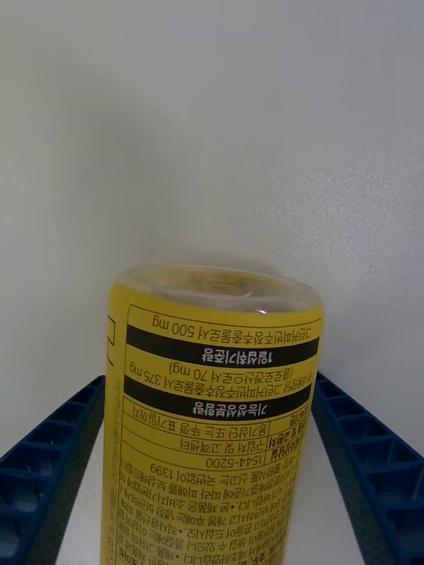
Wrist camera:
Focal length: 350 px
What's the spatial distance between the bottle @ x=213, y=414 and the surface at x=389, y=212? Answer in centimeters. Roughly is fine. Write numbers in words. Ten centimetres
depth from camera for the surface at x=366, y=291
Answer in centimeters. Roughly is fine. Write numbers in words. Thirteen centimetres
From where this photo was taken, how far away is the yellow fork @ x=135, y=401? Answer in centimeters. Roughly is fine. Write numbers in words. Not in view
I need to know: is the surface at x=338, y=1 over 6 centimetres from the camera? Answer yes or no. Yes
